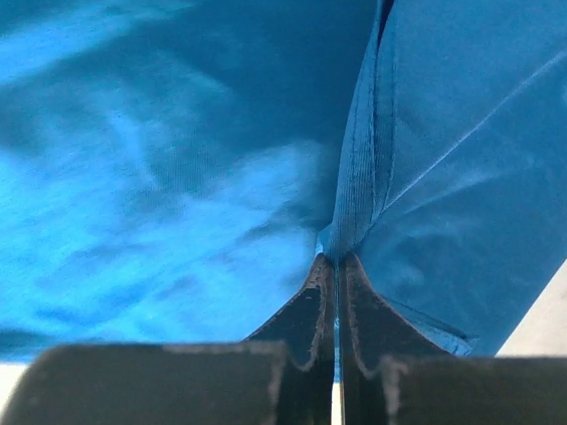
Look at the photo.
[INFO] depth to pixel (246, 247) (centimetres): 20
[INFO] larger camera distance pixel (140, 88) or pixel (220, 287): pixel (220, 287)
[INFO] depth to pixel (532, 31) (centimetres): 18
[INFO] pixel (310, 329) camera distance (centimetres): 8
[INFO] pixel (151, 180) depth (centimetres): 18
